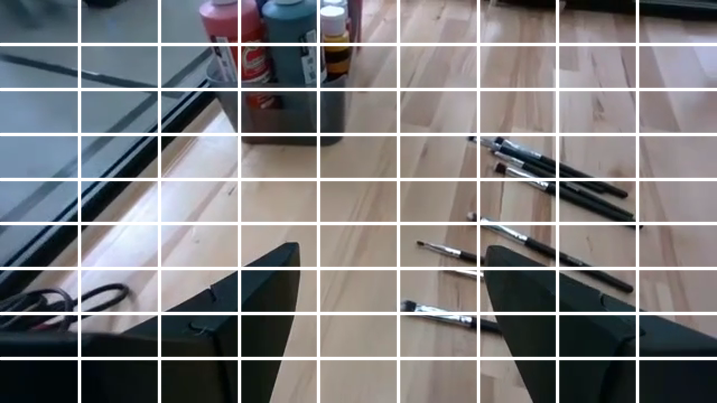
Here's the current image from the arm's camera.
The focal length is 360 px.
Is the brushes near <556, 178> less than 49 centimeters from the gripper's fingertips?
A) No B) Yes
B) Yes
